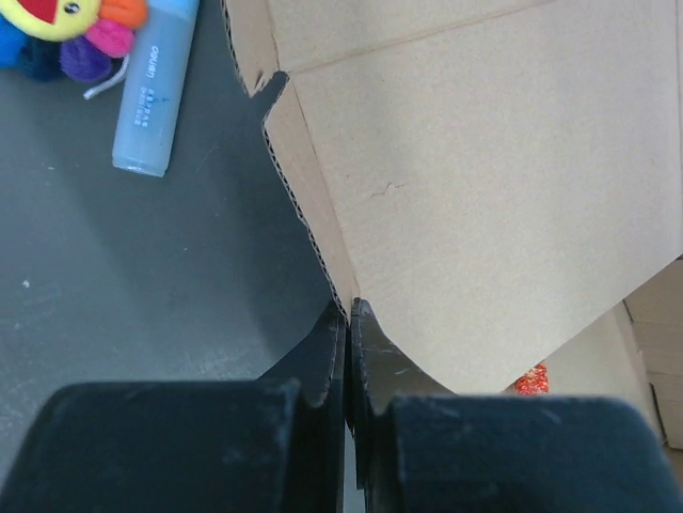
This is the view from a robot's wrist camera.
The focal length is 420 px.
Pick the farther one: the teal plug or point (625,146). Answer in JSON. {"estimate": null}
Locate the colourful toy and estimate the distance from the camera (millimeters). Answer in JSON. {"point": [64, 32], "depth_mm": 168}
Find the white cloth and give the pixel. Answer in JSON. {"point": null}
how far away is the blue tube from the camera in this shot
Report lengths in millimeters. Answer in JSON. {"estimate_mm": 185}
